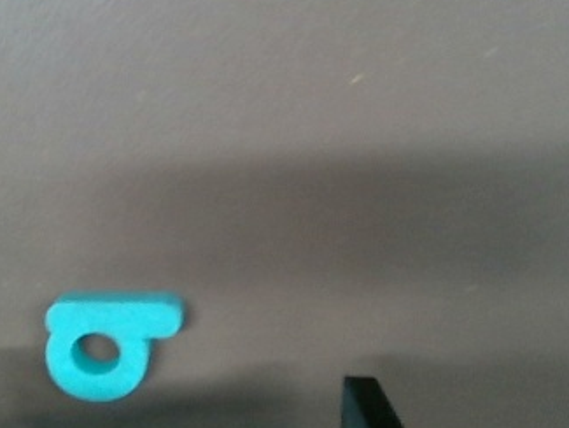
How far does the camera sit from the spot at (7,111)?
Around 15.5 cm.
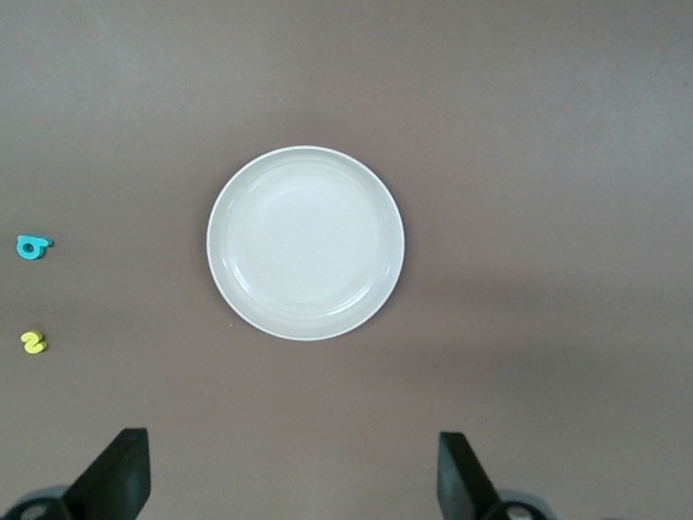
How far does the camera sit from the spot at (521,121)?
Around 50.3 cm.
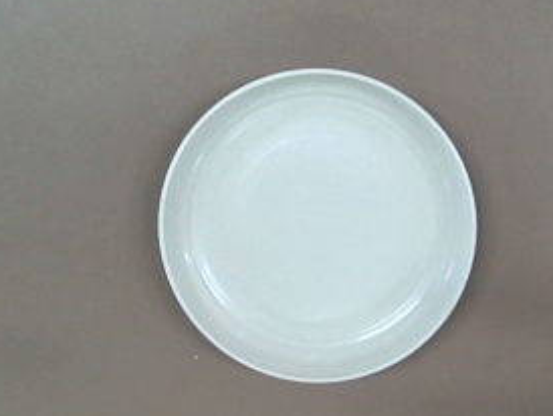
How far does the camera sit from the spot at (277,340)?
Around 52.0 cm.
